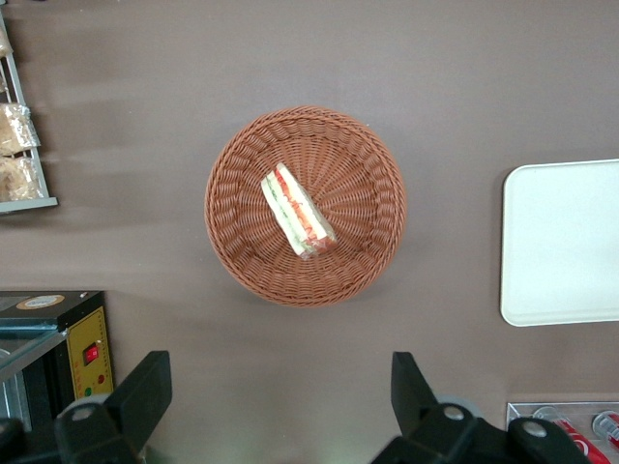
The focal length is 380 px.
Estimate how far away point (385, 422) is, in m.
0.671
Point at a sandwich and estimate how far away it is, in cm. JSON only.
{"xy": [295, 212], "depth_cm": 50.3}
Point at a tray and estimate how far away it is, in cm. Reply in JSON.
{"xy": [566, 242], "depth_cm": 60.5}
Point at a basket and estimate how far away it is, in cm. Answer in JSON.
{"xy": [368, 155], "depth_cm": 54.7}
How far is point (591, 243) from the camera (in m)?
0.605
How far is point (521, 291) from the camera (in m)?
0.621
